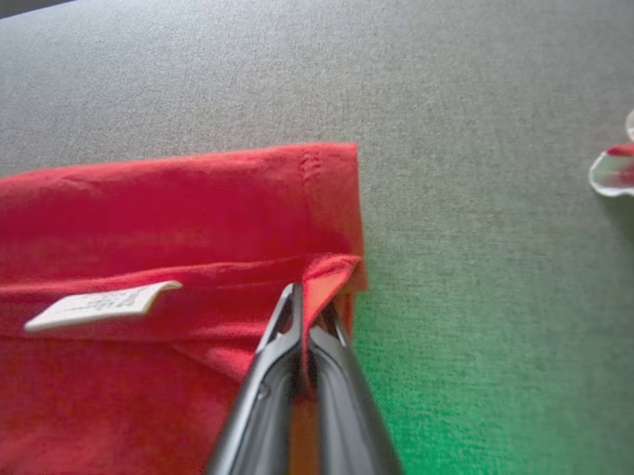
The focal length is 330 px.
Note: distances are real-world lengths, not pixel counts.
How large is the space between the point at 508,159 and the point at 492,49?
0.216 ft

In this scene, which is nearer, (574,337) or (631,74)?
(574,337)

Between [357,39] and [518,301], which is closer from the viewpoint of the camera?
[518,301]

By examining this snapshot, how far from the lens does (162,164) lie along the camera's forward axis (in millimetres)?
118

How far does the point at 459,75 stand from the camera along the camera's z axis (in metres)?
0.152

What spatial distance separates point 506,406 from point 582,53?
16.0 centimetres

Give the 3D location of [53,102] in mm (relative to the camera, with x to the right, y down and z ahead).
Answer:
(-161, -83, 187)

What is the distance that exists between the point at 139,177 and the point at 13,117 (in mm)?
152

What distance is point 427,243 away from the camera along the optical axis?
122mm

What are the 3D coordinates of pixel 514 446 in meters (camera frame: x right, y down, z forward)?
(0.058, 0.062, 0.097)

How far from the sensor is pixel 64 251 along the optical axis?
0.121m

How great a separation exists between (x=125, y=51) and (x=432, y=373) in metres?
0.244

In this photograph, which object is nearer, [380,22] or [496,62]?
[496,62]

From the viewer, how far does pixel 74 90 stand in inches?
7.40

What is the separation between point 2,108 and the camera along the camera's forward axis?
19.3 cm

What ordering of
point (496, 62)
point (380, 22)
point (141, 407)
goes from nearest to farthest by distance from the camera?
point (141, 407) < point (496, 62) < point (380, 22)

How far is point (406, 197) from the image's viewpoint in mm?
130

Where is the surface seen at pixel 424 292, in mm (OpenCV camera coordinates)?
(37, 19, 116)

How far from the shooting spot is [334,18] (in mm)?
183

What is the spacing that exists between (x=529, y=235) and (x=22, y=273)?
7.61 inches

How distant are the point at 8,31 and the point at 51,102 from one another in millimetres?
139

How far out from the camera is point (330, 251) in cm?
11.1

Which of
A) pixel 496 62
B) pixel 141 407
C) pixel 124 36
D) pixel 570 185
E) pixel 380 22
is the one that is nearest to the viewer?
pixel 141 407
